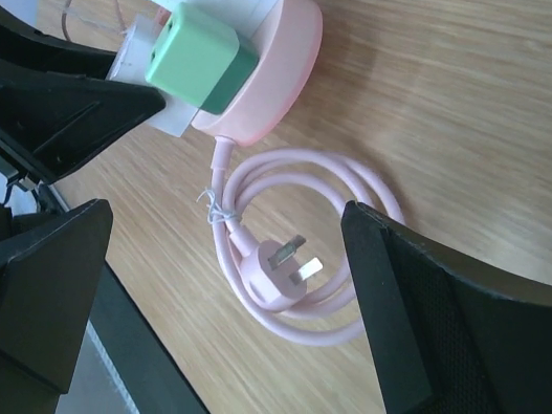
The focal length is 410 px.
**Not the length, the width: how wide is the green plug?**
4.7 cm

